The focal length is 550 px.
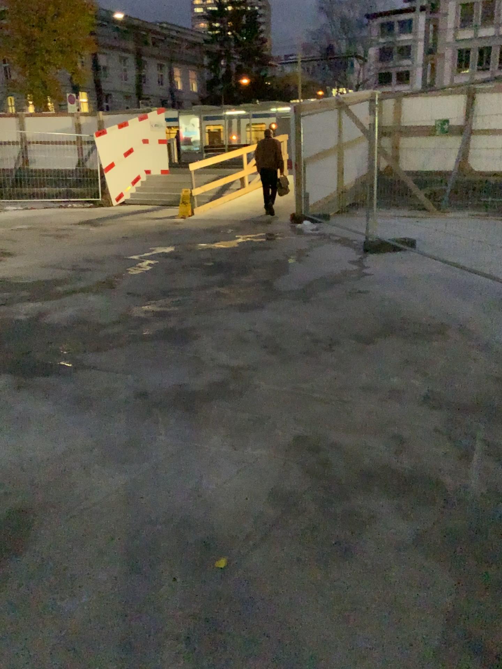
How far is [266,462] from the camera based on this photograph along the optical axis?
8.92 ft

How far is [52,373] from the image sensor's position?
388 centimetres

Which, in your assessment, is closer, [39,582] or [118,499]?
[39,582]

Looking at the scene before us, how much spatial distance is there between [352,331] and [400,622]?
2.81 metres

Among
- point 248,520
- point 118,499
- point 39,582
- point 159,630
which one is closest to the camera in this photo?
point 159,630

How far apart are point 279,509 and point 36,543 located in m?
1.00

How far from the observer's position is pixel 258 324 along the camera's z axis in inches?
186

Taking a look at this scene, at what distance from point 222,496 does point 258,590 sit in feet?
1.87

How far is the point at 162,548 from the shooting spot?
2.17m

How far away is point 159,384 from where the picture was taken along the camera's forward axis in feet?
11.9

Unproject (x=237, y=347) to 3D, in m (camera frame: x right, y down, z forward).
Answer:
(-0.09, 0.16, 4.22)

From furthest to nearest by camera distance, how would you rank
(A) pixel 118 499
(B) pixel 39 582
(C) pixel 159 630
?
(A) pixel 118 499
(B) pixel 39 582
(C) pixel 159 630

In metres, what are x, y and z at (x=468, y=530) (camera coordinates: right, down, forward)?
(0.86, 0.81, 2.19)

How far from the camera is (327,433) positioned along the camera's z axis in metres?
2.96

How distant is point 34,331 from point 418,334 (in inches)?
127

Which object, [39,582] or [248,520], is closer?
[39,582]

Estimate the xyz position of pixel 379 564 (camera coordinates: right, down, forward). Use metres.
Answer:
(0.48, 0.88, 2.05)

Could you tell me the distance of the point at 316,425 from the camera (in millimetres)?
3045

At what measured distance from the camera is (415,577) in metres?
1.98

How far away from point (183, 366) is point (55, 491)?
1501 millimetres

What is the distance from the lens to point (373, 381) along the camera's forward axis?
11.7ft

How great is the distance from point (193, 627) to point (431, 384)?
2.22 meters
